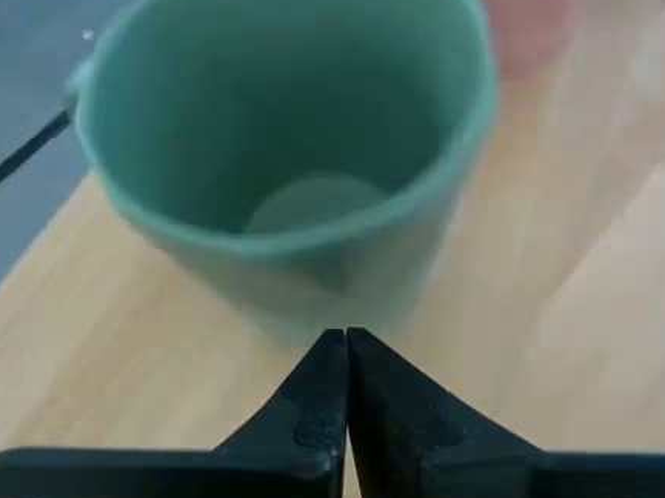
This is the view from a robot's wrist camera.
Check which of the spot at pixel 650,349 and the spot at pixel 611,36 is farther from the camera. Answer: The spot at pixel 611,36.
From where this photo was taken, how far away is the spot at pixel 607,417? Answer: 301 millimetres.
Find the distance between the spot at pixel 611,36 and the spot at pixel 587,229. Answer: 189 millimetres.
